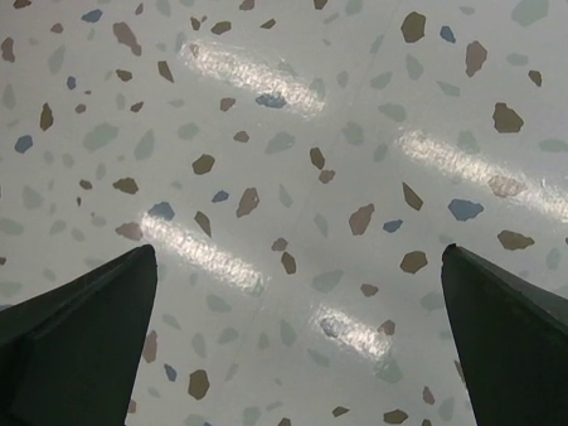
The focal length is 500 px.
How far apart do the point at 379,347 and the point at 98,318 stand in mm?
213

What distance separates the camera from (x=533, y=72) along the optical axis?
27.4 cm

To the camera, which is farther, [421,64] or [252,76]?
[252,76]

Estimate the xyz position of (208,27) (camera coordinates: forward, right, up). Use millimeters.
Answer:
(325, -50, 123)

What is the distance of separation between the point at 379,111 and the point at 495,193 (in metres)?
0.08

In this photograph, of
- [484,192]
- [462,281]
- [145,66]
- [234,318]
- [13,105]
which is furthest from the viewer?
[13,105]

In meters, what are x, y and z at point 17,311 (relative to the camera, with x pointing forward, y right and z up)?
(0.096, -0.051, -0.019)

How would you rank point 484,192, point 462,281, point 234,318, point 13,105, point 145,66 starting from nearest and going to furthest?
point 462,281
point 484,192
point 234,318
point 145,66
point 13,105

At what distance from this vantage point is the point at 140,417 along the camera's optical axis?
329 mm

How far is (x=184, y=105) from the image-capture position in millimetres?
328

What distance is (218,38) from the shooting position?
32.3 centimetres

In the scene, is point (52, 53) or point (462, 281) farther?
point (52, 53)

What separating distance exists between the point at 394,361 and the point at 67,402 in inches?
8.88

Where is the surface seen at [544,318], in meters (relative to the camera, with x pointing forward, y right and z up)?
(0.088, 0.047, -0.019)

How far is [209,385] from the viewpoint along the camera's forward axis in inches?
12.52

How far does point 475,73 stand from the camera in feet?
0.92

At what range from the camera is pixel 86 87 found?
34.8 centimetres

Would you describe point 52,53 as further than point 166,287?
Yes

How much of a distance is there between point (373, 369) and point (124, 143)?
0.716ft

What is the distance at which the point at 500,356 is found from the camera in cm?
10.6

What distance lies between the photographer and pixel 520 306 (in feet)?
0.31

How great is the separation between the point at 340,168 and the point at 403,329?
0.10 meters

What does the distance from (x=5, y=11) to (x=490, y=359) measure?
1.325 ft
